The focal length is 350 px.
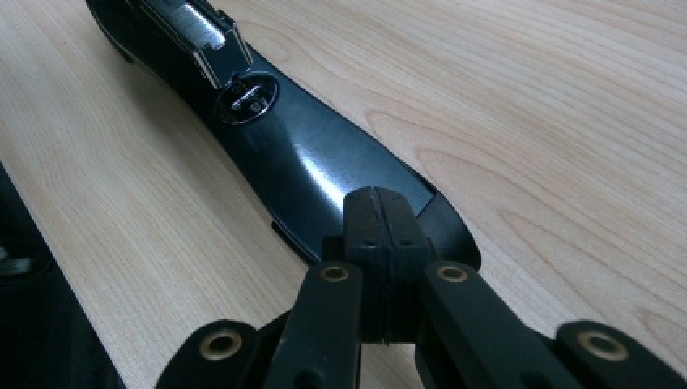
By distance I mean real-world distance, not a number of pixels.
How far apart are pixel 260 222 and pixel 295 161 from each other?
0.094 feet

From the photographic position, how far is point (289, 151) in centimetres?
13.2

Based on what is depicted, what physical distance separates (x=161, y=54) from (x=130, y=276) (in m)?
0.098

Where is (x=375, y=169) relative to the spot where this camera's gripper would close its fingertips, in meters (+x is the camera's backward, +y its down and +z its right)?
(-0.012, -0.015, 0.003)

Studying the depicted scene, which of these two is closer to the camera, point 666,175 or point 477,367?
point 477,367

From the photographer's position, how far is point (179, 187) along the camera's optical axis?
0.491 ft

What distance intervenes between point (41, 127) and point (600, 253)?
9.85 inches

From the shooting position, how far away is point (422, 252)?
0.073 m

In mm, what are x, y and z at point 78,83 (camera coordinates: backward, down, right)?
(-186, -59, -140)

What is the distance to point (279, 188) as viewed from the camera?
127 mm

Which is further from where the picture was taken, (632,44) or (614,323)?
(632,44)

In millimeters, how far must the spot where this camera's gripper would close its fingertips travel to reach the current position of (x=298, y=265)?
35

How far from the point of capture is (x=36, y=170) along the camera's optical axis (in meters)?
0.163

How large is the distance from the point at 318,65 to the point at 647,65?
0.467 ft

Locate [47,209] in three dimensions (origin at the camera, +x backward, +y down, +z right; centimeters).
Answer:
(-15.3, 0.7, -12.9)

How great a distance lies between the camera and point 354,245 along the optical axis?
7.5 centimetres

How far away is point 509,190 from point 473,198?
14mm

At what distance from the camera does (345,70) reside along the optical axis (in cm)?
16.7

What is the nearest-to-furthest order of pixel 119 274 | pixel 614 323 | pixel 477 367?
pixel 477 367, pixel 614 323, pixel 119 274

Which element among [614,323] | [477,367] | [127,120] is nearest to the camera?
[477,367]

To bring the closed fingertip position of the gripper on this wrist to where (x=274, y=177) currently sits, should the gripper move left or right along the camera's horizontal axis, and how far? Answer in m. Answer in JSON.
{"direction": "left", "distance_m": 0.034}

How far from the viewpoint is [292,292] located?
125 mm

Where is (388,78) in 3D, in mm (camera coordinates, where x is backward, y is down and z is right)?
(-161, -53, 21)

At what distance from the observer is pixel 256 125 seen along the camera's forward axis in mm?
139

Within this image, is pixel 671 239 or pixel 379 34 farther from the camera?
pixel 379 34

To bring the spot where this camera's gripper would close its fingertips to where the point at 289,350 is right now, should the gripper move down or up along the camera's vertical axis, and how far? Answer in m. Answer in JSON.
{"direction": "down", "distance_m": 0.016}

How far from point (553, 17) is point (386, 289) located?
0.543 feet
